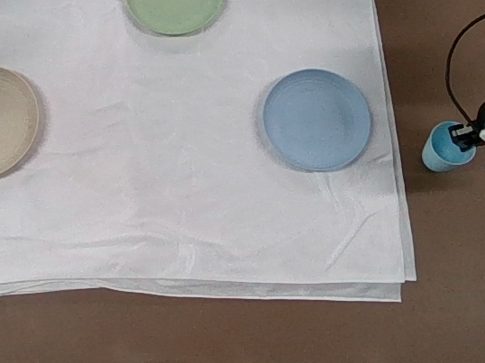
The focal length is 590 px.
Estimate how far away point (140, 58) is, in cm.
116.2
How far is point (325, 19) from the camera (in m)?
1.18
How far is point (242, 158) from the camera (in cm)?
109.2
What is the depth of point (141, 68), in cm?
115.2
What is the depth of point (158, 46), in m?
1.18
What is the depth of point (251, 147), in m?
1.10
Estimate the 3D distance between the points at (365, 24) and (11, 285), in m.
0.83
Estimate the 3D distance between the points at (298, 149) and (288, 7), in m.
0.30
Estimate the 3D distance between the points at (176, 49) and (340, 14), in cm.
33.8
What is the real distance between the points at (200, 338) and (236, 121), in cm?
38.7
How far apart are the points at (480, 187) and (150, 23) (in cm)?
68.5
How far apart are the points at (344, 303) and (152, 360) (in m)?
0.34
